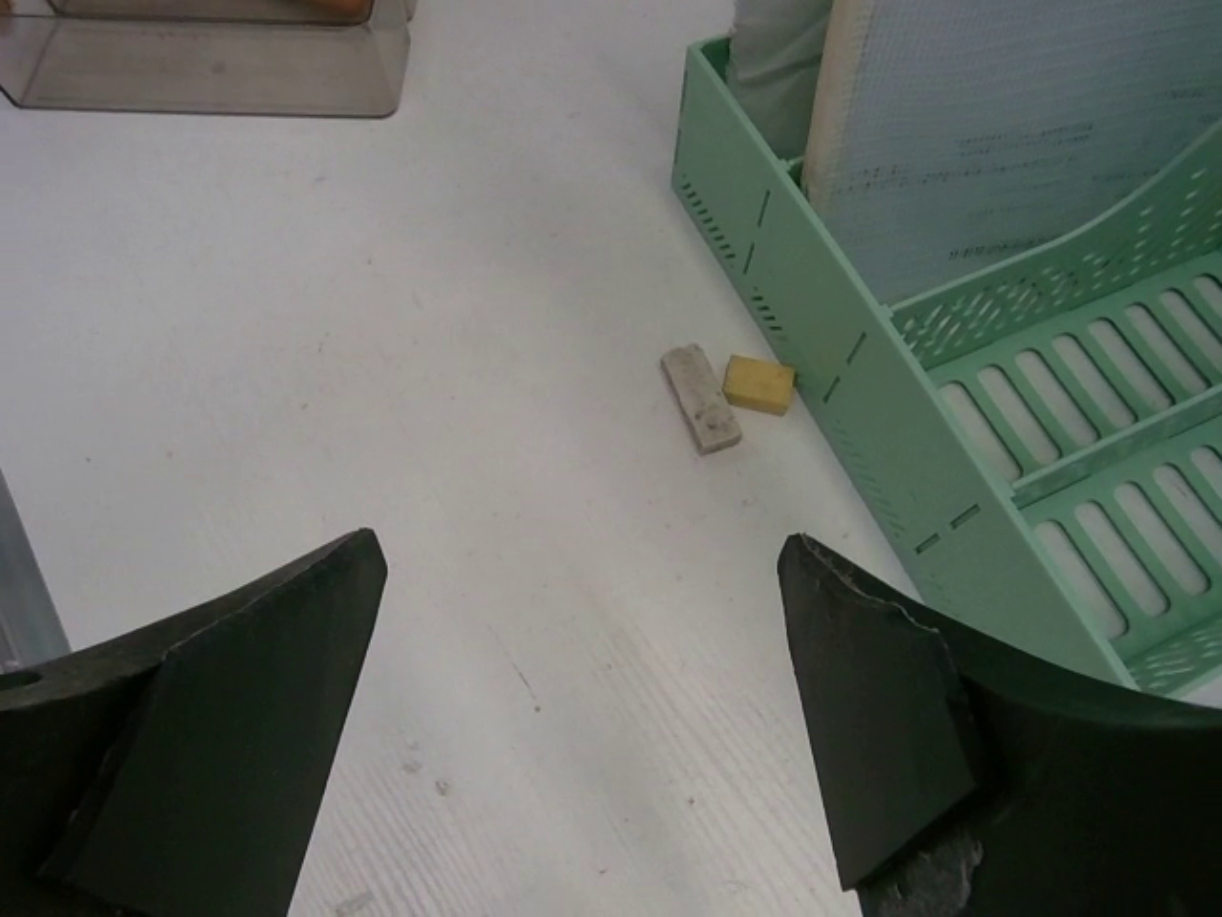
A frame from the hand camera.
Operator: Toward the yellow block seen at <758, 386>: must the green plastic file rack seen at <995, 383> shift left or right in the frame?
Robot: Left.
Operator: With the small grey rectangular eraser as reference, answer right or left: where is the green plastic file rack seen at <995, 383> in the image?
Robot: Right.
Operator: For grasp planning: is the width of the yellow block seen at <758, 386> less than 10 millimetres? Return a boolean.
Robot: False
